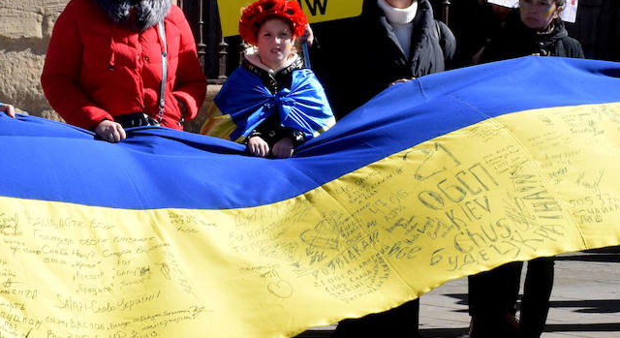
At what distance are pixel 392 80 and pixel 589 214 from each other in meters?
1.22

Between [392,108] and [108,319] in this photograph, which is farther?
[392,108]

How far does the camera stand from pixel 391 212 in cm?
631

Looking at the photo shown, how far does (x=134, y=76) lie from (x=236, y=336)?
130 cm

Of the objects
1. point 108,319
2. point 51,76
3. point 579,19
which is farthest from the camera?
point 579,19

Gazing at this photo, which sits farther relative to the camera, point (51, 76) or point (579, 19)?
point (579, 19)

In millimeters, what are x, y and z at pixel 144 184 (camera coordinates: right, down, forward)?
(-553, 52, 6118)

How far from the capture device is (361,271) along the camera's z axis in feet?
20.2

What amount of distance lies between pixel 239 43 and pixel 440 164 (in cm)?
613

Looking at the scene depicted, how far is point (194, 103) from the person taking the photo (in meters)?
6.97

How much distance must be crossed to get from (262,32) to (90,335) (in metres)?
1.57

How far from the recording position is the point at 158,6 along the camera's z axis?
6731 mm

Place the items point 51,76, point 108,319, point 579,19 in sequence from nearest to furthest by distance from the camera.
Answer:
point 108,319
point 51,76
point 579,19

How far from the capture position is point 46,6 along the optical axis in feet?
31.8

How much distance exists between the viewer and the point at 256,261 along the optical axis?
19.8 feet

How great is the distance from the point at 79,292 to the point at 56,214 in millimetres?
317

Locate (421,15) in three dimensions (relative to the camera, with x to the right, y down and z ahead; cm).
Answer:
(46, -62, 739)

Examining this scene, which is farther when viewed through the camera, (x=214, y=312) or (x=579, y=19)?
(x=579, y=19)

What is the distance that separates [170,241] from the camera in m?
5.96

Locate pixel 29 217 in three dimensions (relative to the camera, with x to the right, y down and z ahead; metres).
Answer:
(-0.90, 0.15, 5.85)

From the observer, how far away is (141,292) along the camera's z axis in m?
5.79

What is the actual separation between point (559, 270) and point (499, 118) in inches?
174

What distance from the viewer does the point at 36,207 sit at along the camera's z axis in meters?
5.89
